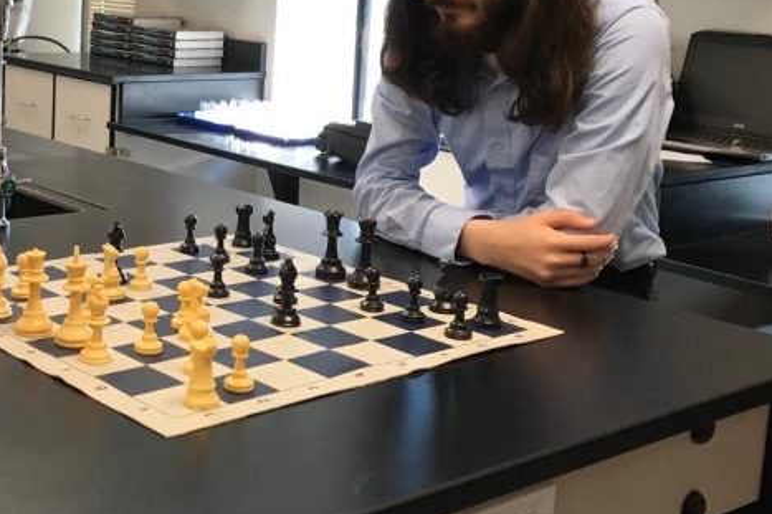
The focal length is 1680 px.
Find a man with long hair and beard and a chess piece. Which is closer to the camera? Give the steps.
Man with long hair and beard: at (514, 71), depth ≈ 213.9 cm
Chess piece: at (202, 371), depth ≈ 155.3 cm
Depths: 155.3 < 213.9
Closer: chess piece
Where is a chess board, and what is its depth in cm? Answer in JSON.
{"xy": [248, 309], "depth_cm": 179.2}
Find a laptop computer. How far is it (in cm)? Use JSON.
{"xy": [751, 95], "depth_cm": 295.1}
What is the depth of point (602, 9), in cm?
215.5
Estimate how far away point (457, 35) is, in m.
2.196
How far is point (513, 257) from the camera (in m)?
1.986
